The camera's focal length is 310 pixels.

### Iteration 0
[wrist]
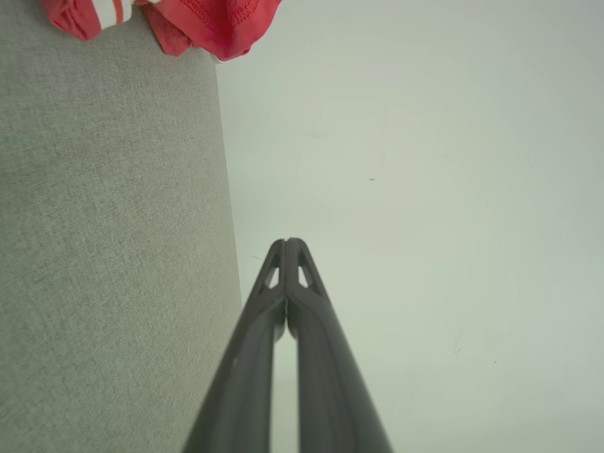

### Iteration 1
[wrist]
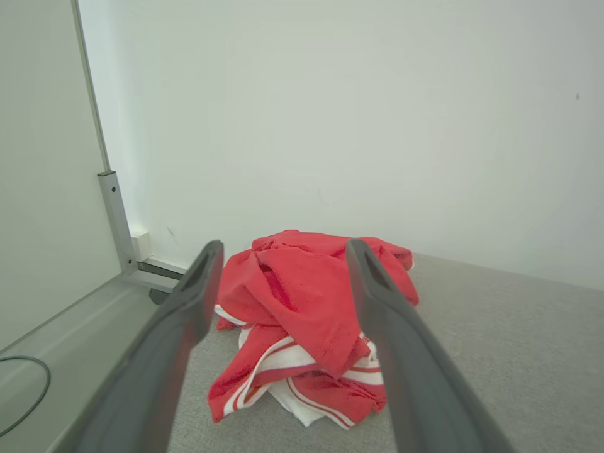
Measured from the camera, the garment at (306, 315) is 211 millimetres away.

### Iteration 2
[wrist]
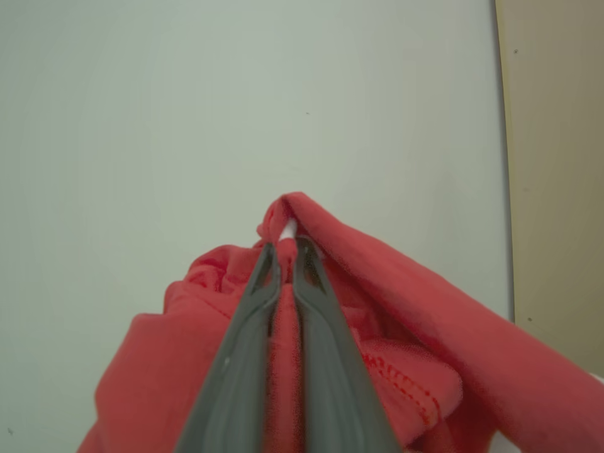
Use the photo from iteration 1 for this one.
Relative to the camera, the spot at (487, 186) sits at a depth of 576 millimetres.
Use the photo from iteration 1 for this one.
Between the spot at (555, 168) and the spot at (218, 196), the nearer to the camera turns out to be the spot at (555, 168).
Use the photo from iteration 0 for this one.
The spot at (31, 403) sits 136 millimetres from the camera.
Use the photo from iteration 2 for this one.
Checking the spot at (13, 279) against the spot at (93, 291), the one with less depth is the spot at (13, 279).
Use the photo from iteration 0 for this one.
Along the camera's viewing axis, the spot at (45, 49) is 153 millimetres out.
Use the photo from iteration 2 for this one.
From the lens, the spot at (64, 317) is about 342 millimetres away.
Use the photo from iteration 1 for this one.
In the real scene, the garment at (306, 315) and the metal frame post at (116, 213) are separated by 769 millimetres, point to point.
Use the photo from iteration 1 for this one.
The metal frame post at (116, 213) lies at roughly 786 millimetres from the camera.
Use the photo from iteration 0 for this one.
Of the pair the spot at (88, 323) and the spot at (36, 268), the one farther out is the spot at (88, 323).
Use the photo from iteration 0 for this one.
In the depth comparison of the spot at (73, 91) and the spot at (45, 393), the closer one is the spot at (45, 393).
